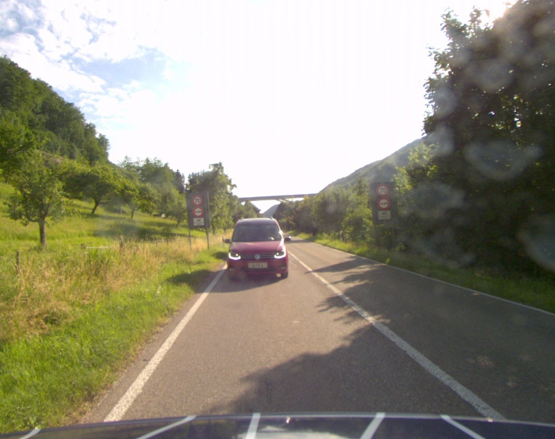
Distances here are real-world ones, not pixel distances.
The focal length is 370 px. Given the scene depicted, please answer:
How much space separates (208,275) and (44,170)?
12.5 metres

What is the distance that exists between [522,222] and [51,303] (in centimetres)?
1224

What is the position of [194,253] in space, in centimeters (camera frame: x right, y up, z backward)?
(-372, -153, -1603)

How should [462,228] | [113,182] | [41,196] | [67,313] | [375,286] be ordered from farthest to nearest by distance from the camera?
[113,182] → [41,196] → [462,228] → [375,286] → [67,313]

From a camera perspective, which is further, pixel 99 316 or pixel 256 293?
pixel 256 293

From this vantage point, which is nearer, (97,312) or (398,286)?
(97,312)

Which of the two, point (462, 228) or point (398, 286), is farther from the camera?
point (462, 228)

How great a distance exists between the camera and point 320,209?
40.5 meters

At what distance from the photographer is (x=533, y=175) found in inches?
365

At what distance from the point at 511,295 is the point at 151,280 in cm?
843

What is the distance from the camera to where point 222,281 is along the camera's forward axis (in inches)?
433

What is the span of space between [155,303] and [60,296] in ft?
5.80

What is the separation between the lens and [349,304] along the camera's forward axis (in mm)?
7466

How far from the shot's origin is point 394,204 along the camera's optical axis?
17.9 metres

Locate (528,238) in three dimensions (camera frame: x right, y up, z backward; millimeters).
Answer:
(6781, -522, -10376)

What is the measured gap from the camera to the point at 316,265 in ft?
47.6

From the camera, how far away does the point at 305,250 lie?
23.2 metres

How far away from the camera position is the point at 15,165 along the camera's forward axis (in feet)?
116

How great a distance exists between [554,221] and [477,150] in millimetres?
2667

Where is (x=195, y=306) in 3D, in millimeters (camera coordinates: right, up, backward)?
(-1767, -1851, -7650)

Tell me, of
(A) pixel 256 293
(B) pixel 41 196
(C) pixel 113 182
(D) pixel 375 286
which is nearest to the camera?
(A) pixel 256 293

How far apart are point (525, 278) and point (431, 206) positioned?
11.3ft

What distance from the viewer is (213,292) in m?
9.22
